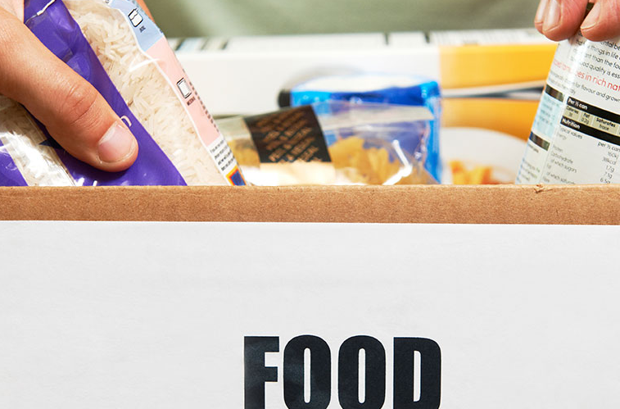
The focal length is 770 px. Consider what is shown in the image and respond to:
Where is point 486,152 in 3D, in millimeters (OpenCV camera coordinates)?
(165, -48, 713)

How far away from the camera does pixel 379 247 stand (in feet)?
1.27

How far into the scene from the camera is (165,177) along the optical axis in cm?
48

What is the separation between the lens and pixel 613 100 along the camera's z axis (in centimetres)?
44

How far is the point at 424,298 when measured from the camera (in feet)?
1.27

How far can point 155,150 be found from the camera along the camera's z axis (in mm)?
476

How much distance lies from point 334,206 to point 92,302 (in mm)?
131

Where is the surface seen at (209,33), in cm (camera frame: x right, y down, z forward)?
(-12, -20, 92)

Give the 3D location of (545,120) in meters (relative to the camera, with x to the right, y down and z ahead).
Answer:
(0.15, -0.05, 0.49)

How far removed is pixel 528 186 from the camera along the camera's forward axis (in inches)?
14.9

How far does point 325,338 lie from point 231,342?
0.05m

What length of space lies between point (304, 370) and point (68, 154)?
0.19 metres

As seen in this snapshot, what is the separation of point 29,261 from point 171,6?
564mm

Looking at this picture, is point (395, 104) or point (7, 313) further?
point (395, 104)

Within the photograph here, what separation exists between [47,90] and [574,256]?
29cm

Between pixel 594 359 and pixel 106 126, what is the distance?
0.29 metres

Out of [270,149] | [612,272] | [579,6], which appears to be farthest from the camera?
[270,149]

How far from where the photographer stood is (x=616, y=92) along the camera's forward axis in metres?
0.44

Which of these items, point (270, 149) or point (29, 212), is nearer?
point (29, 212)

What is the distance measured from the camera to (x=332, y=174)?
0.61 m

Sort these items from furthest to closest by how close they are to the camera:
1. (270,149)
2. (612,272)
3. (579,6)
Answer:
1. (270,149)
2. (579,6)
3. (612,272)

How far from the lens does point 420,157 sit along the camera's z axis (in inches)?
26.7
